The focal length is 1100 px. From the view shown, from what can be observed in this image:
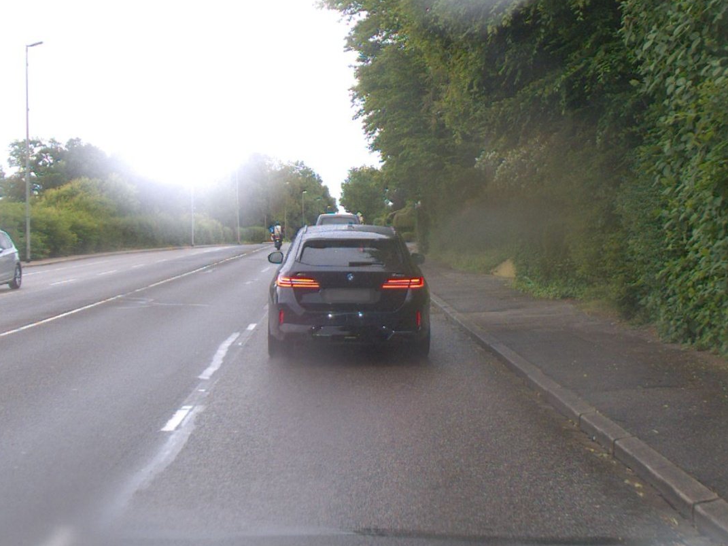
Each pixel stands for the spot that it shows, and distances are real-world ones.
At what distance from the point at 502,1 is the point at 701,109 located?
3903 mm

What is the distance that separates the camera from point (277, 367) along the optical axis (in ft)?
38.3

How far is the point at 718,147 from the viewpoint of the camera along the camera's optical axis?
10283mm

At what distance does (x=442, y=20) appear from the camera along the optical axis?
44.6 feet

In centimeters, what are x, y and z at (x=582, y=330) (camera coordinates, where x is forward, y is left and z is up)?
(1475, -293, -72)

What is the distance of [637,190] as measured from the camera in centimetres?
1279

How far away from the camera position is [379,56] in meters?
42.6

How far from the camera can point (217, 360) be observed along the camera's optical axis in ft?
38.2

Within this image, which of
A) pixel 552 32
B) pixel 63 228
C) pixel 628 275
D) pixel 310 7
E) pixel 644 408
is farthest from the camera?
pixel 63 228

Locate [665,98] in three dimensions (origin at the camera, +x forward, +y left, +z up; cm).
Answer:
(1155, -320, 176)

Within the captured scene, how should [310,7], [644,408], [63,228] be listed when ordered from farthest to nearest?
[63,228]
[310,7]
[644,408]

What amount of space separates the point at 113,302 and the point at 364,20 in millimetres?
24814

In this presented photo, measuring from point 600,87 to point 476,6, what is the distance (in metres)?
1.75

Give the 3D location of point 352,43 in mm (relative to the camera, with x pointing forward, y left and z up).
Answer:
(38344, 414, 7683)

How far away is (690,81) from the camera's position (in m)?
10.0

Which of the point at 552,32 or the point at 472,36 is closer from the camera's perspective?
the point at 552,32

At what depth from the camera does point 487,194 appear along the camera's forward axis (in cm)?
3685

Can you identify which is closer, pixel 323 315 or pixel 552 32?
pixel 323 315

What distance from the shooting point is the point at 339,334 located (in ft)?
38.2

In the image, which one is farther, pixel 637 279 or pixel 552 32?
pixel 637 279

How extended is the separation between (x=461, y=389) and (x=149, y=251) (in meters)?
68.6

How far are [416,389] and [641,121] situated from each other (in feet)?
13.0

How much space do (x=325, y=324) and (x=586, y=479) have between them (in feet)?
16.7
